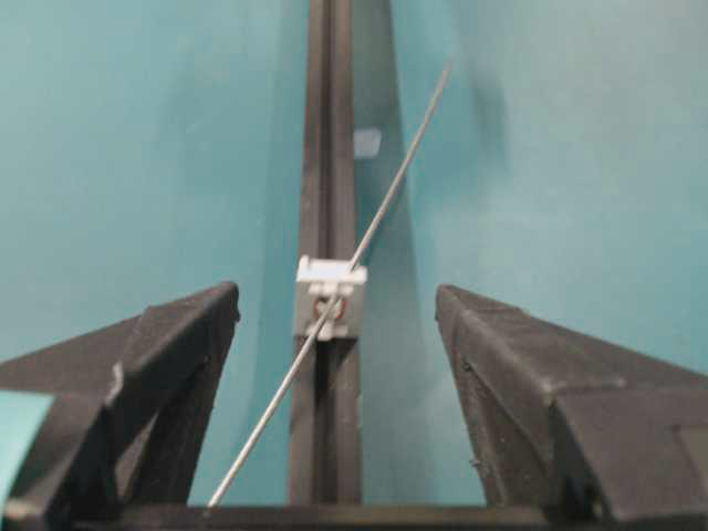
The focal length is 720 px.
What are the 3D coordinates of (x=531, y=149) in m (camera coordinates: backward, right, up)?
(-0.341, 0.086, 0.060)

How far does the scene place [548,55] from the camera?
15.54 inches

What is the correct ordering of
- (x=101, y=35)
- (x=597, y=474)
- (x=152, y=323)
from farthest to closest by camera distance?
(x=101, y=35) → (x=152, y=323) → (x=597, y=474)

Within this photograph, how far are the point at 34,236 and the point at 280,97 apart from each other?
0.437 feet

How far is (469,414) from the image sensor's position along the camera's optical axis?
0.442ft

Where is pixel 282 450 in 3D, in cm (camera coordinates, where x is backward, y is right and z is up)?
(-23.3, -2.2, -5.7)

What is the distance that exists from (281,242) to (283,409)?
0.246 ft

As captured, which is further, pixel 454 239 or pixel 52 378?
pixel 454 239

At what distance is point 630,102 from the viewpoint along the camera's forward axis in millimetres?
373

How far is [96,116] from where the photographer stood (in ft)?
1.075

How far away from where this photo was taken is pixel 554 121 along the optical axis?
1.174 feet

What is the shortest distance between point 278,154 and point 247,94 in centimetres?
4.5

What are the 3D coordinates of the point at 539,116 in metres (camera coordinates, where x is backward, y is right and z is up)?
(-0.359, 0.095, 0.079)

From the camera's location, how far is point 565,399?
0.089m

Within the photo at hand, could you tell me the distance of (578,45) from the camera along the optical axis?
0.403 m

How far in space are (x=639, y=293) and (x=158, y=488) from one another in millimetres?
230

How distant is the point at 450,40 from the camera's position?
15.58 inches

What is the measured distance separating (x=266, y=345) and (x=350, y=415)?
66 millimetres

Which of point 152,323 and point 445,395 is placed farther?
point 445,395

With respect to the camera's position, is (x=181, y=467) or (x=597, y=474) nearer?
(x=597, y=474)

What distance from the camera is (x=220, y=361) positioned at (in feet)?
0.467

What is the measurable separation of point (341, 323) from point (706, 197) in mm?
211

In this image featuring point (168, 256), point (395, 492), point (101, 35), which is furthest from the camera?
point (101, 35)
